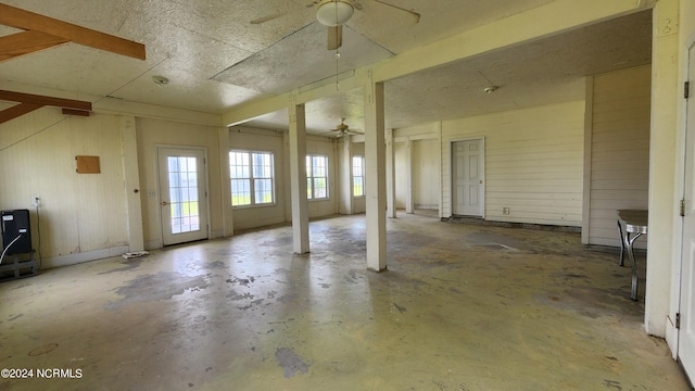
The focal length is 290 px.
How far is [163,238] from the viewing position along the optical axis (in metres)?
5.80

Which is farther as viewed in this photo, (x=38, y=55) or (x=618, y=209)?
(x=618, y=209)

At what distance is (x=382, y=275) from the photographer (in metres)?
3.77

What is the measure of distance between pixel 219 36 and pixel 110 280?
3476 mm

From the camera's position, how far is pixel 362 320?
2602mm

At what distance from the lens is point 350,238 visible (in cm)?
615

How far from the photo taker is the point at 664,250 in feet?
7.13

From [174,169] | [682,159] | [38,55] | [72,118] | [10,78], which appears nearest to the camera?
[682,159]

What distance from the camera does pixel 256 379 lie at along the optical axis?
1878mm

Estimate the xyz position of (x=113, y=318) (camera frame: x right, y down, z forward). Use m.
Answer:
(-2.25, 1.18, 2.78)

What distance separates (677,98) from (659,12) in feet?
2.17

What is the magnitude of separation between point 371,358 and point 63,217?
5.48 metres

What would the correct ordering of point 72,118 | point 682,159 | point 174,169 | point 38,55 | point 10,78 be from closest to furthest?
point 682,159 < point 38,55 < point 10,78 < point 72,118 < point 174,169

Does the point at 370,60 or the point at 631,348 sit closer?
the point at 631,348

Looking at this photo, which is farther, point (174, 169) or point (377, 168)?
point (174, 169)

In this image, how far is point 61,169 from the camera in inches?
182

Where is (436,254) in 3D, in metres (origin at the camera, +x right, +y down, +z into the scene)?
(1.44, 0.96, 4.69)

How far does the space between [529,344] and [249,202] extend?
276 inches

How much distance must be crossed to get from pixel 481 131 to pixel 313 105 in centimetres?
431

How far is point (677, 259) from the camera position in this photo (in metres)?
2.01

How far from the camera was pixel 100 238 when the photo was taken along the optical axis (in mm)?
5035

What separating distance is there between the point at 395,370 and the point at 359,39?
10.0ft

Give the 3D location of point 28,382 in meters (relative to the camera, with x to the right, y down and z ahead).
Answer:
(-2.11, 1.24, 1.91)
